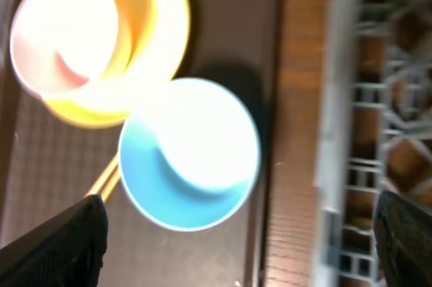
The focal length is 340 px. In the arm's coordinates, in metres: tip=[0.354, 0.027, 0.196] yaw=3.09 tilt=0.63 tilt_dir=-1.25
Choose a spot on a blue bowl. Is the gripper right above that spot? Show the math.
Blue bowl: at (188, 153)
Spot straight below the gripper: (294, 175)
Gap right in the image ≈ -0.095 m
Gap up in the image ≈ 0.018 m
Image right, in the arm's axes = (cos(yaw), sin(yaw)) = (cos(3.09), sin(3.09)) = (-0.999, 0.052)
Image up, in the arm's axes = (-sin(yaw), cos(yaw)) = (-0.052, -0.999)
Move = gap right × image right + gap up × image up = -0.095 × (-0.999, 0.052) + 0.018 × (-0.052, -0.999) = (0.094, -0.023) m
Target = tip + move = (0.354, 0.027) + (0.094, -0.023) = (0.448, 0.004) m
Length of the move = √(0.094² + (-0.023)²) = 0.097 m
Lined up (within 0.02 m)? 0.097 ≥ 0.02, so no
